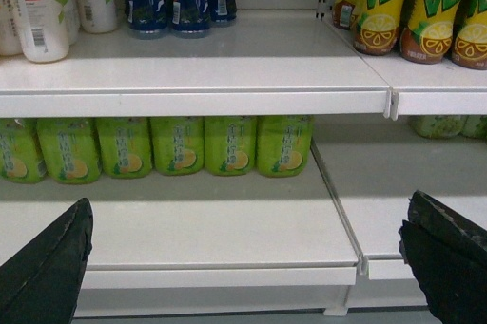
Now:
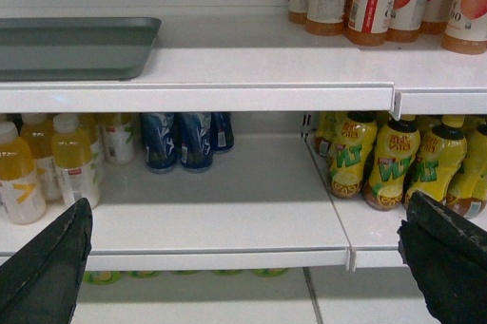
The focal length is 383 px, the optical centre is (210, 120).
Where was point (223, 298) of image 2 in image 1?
[224, 198]
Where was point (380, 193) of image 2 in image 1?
[425, 34]
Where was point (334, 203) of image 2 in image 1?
[364, 58]
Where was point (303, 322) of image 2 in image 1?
[324, 219]
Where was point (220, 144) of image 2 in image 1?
[220, 12]
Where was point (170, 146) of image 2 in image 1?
[159, 1]
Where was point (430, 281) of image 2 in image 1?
on the gripper
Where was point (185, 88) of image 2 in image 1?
out of view
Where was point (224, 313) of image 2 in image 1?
[226, 211]
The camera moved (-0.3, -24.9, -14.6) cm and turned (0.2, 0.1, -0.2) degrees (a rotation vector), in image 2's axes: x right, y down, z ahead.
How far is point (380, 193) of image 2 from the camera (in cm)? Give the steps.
In image 1: (425, 34)
Lens distortion: small
With the camera's turn undone = (425, 34) rotated by (-0.2, -0.1, 0.2) degrees = (424, 36)
Parallax in y = 36 - 193 = -157 px
Pixels from centre = 36 - 120 = -84 px
Depth = (focal length × move down - pixels from centre × move ahead) / parallax = (383 × (-24.9) - (-84) × (-14.6)) / (-157) = (-9536.7 - 1226.4) / (-157) = -10763.1 / (-157) = 68.6 cm
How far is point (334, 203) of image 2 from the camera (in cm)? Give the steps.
In image 1: (364, 58)
Lens distortion: small
With the camera's turn undone = (364, 58) rotated by (-0.2, -0.1, 0.2) degrees = (363, 60)
Parallax in y = 60 - 203 = -143 px
Pixels from centre = 60 - 120 = -60 px
Depth = (focal length × move down - pixels from centre × move ahead) / parallax = (383 × (-24.9) - (-60) × (-14.6)) / (-143) = (-9536.7 - 876) / (-143) = -10412.7 / (-143) = 72.8 cm
